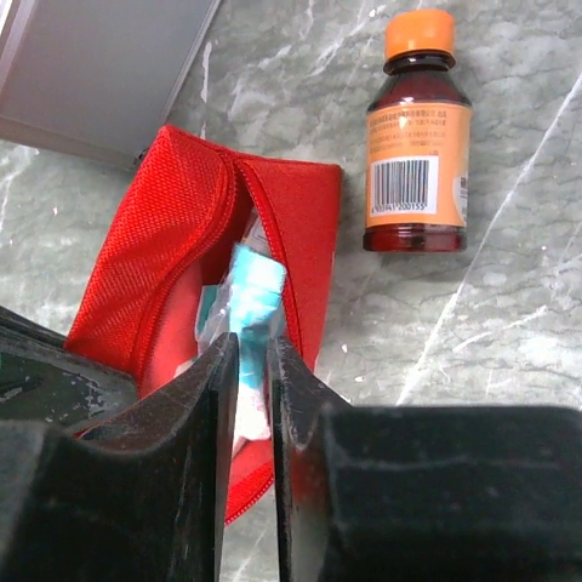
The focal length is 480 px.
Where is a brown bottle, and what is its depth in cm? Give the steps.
Pixel: (421, 112)
Endpoints: (367, 129), (469, 132)
Size in the image = √((469 − 367)² + (132 − 129)²) = 102 px
True size ≈ 4.1 cm
Depth = focal length × true size ÷ size in the image = 480 × 4.1 ÷ 102 = 19.3 cm
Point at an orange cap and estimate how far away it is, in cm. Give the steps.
Pixel: (417, 29)
Endpoints: (385, 36), (453, 31)
Size in the image = √((453 − 385)² + (36 − 31)²) = 68 px
True size ≈ 2.7 cm
Depth = focal length × true size ÷ size in the image = 480 × 2.7 ÷ 68 = 19.1 cm
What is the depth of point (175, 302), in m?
0.166
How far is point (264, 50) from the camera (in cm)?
24.3
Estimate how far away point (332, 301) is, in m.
0.248
